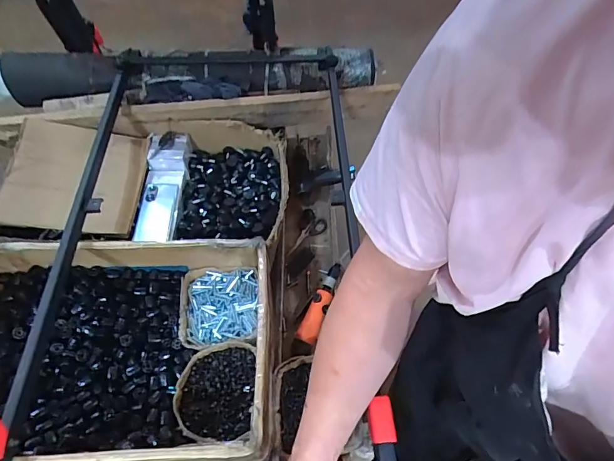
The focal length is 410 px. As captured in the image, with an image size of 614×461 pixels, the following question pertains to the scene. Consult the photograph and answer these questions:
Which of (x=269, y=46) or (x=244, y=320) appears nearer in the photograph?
(x=244, y=320)

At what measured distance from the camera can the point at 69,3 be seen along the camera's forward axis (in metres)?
1.163

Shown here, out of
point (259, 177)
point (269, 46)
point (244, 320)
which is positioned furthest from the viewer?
point (269, 46)

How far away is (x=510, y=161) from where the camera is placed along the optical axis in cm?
26.1

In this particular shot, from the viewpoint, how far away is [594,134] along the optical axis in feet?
0.730

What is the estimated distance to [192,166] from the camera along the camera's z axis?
41.00 inches

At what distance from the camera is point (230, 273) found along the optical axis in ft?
2.712

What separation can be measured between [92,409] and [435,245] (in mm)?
645

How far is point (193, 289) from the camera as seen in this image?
0.824m

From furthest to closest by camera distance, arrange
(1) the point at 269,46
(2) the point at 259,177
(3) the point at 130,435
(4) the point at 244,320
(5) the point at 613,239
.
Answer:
(1) the point at 269,46 → (2) the point at 259,177 → (4) the point at 244,320 → (3) the point at 130,435 → (5) the point at 613,239

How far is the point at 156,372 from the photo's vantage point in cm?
73.0

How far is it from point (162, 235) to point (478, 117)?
2.648 feet

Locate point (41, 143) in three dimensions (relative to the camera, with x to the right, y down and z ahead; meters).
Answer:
(-0.609, -0.199, 0.950)

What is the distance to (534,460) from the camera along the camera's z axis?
1.265 ft

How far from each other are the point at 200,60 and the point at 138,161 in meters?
0.299

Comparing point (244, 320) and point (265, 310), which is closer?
point (265, 310)

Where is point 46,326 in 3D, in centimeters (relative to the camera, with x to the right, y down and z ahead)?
(-46.9, 17.2, 74.6)

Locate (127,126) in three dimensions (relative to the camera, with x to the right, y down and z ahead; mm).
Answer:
(-442, -257, 1022)

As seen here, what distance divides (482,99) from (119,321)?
735mm

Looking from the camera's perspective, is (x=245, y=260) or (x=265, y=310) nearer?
(x=265, y=310)

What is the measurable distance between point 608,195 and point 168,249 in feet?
2.233

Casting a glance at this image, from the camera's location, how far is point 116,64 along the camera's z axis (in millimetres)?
1056

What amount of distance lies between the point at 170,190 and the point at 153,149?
0.385 feet
